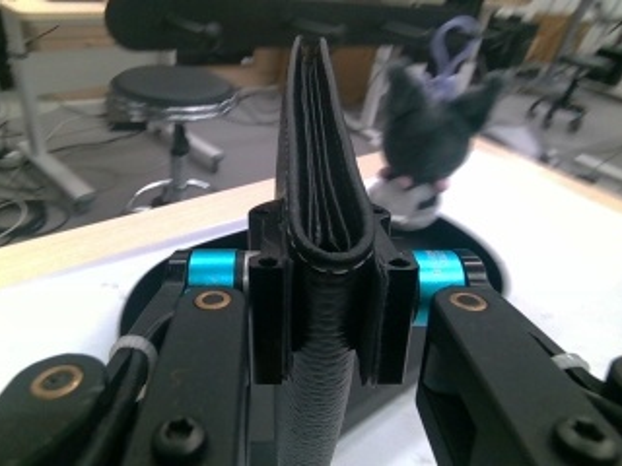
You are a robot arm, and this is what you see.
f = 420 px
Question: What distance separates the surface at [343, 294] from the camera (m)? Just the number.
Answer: 0.087

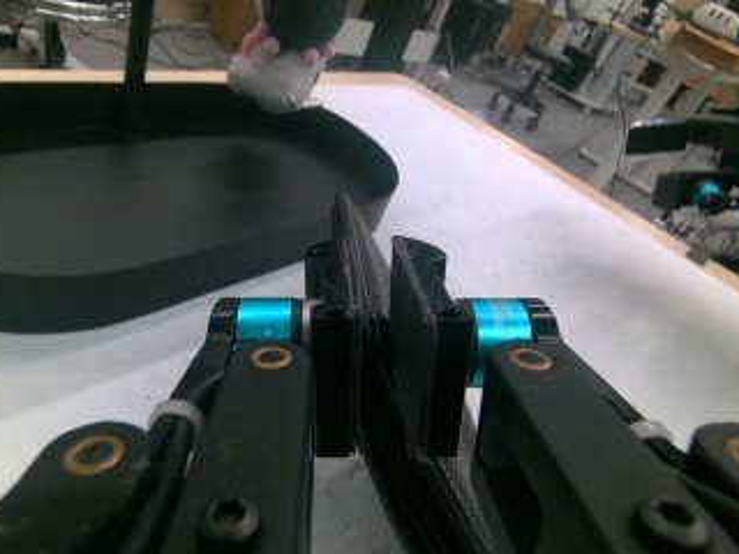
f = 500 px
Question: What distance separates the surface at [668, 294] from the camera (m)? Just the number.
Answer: 0.432

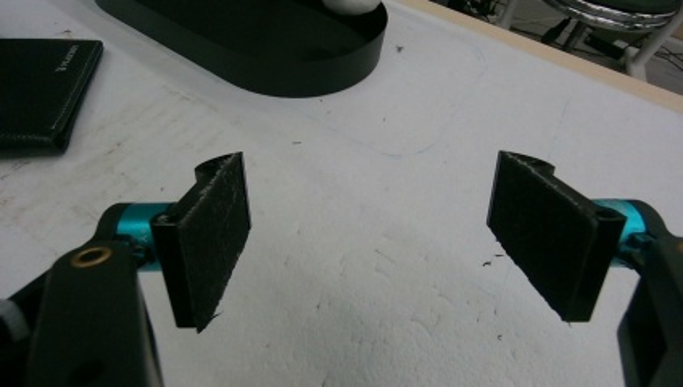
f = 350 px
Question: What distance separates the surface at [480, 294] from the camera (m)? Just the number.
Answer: 0.176

